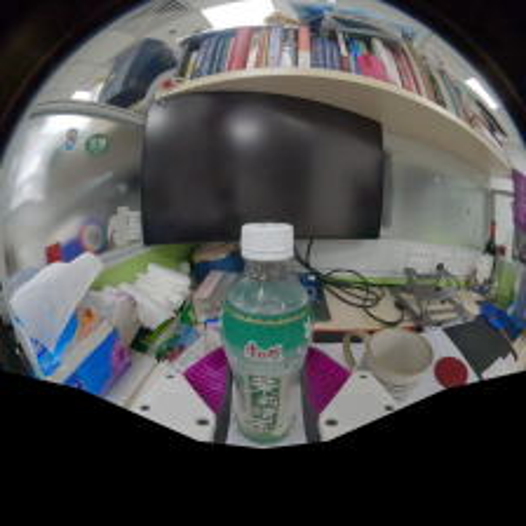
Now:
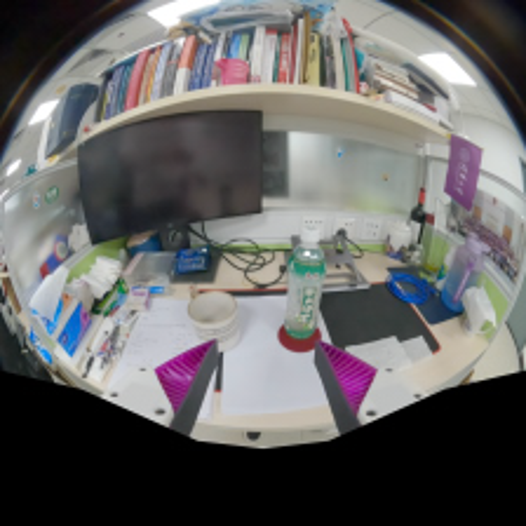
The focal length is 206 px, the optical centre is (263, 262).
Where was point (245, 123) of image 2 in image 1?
[366, 131]
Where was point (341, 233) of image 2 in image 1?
[440, 267]
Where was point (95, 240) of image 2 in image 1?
[149, 239]
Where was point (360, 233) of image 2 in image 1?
[452, 268]
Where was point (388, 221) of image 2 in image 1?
[470, 256]
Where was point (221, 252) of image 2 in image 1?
[325, 284]
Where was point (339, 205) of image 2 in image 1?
[436, 238]
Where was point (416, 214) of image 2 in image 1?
[490, 247]
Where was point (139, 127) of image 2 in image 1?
[247, 100]
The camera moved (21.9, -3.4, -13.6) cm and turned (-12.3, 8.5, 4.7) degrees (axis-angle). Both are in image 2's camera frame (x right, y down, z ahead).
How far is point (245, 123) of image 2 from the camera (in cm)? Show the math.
Same point in image 1: (366, 131)
Lens distortion: too large to triangulate
Depth by eye ≈ 46.4 cm
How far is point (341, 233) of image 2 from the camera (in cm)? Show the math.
Same point in image 1: (440, 267)
Lens distortion: too large to triangulate
Depth by eye ≈ 66.7 cm
